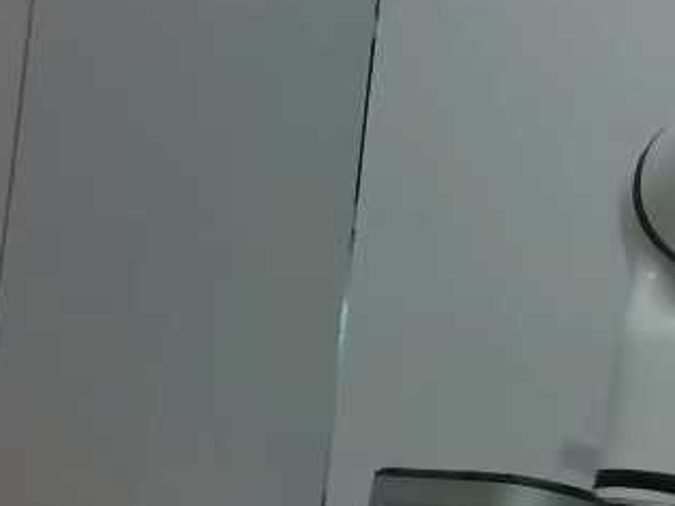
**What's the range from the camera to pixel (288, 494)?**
96.8 cm

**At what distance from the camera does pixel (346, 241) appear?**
103.8 cm

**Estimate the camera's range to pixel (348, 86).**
103.0 cm

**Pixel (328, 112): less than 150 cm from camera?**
Yes

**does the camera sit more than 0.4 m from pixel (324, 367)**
Yes

